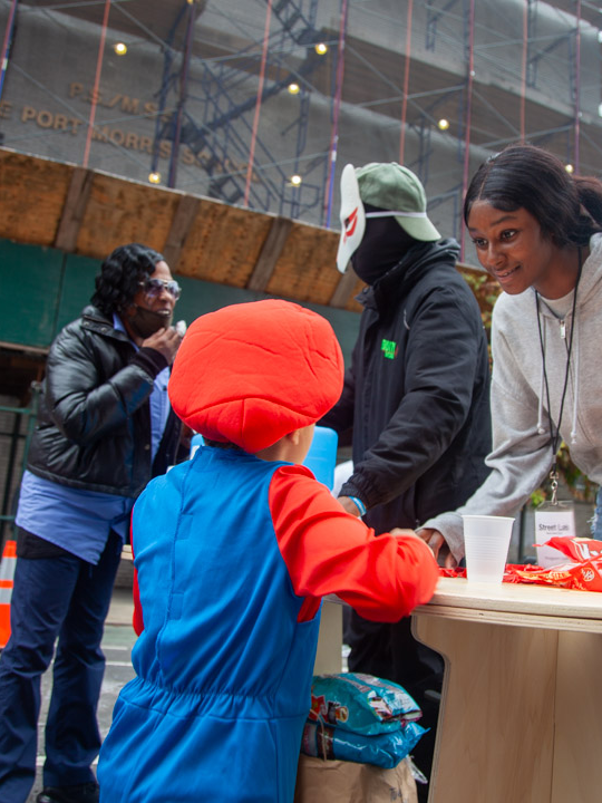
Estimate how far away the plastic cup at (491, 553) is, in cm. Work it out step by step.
Endpoints: (488, 515), (488, 583)
True span ≈ 15.2 cm
Span in the image = 583 − 515 = 68 px
Focal length ≈ 760 px
Depth = focal length × true span / span in the image = 760 × 15.2 / 68 = 169.9 cm
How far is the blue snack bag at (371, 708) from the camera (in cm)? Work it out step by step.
Endpoints: (311, 688), (421, 716)
True span ≈ 24.9 cm
Span in the image = √((421 − 311)² + (716 − 688)²) = 114 px
Depth = focal length × true span / span in the image = 760 × 24.9 / 114 = 166.0 cm
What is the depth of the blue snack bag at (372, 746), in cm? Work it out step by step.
Endpoints: (300, 744), (415, 745)
True span ≈ 24.6 cm
Span in the image = √((415 − 300)² + (745 − 744)²) = 115 px
Depth = focal length × true span / span in the image = 760 × 24.6 / 115 = 162.6 cm
